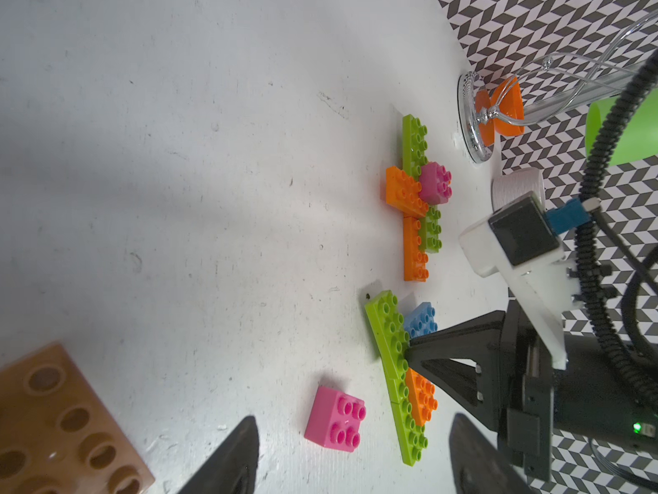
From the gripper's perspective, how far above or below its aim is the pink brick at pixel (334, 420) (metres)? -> down 0.082
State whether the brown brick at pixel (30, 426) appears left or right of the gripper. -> left
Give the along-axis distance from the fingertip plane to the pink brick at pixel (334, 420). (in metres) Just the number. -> 0.056
